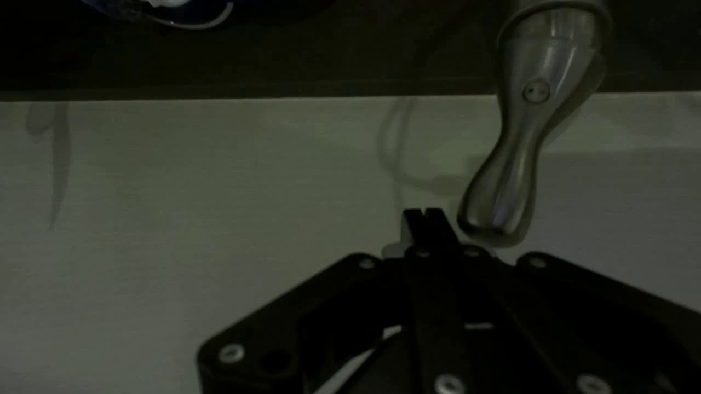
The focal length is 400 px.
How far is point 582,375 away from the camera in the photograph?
0.071 meters

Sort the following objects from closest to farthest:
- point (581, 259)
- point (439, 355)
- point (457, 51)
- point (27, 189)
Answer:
point (439, 355) < point (581, 259) < point (457, 51) < point (27, 189)

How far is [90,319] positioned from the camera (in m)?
0.328

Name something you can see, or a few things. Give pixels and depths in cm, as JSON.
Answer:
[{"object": "handle", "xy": [512, 158], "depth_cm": 16.0}]

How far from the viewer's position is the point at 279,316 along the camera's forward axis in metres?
0.098

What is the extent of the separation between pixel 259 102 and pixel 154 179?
0.386 ft

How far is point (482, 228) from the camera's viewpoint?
0.497 ft

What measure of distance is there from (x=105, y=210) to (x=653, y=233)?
426 mm

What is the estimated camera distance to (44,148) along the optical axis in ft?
1.348

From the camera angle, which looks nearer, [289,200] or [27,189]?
[289,200]

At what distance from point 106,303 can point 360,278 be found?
0.995 feet

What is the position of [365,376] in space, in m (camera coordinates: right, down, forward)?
(0.002, 0.037, 0.083)

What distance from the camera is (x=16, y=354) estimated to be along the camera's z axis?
33.1 centimetres

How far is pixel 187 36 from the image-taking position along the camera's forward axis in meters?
0.377

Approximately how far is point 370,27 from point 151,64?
0.701 feet

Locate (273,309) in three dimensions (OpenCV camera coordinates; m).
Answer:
(-0.020, 0.028, 0.100)

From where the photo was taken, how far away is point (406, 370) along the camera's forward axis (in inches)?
3.15

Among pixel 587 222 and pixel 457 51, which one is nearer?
pixel 587 222
